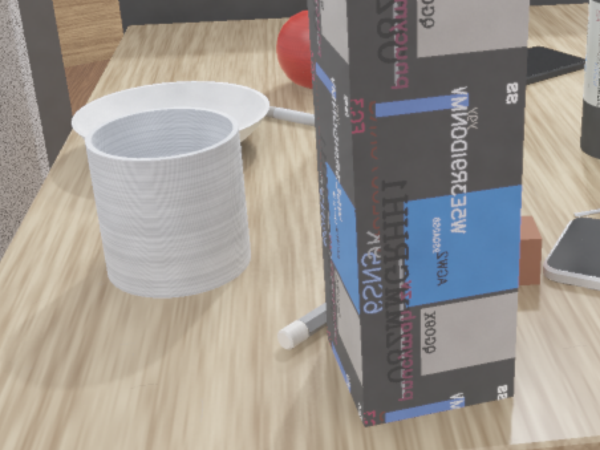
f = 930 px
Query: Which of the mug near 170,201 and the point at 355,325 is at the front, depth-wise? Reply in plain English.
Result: Of the point at 355,325 and the mug near 170,201, the one nearer the lens is the point at 355,325.
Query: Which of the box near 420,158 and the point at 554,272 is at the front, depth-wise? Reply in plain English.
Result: Of the point at 554,272 and the box near 420,158, the one nearer the lens is the box near 420,158.
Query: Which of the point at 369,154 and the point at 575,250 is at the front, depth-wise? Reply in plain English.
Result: Of the point at 575,250 and the point at 369,154, the one nearer the lens is the point at 369,154.
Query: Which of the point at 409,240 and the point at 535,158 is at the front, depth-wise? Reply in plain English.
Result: Of the point at 535,158 and the point at 409,240, the one nearer the lens is the point at 409,240.
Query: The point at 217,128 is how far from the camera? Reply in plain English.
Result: Along the camera's viewing axis, the point at 217,128 is 56.6 cm out.
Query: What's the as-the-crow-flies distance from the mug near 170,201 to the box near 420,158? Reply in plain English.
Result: Measured point to point, the mug near 170,201 and the box near 420,158 are 18.5 cm apart.
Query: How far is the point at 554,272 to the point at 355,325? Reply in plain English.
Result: The real-world distance between the point at 554,272 and the point at 355,325 is approximately 16.3 cm.
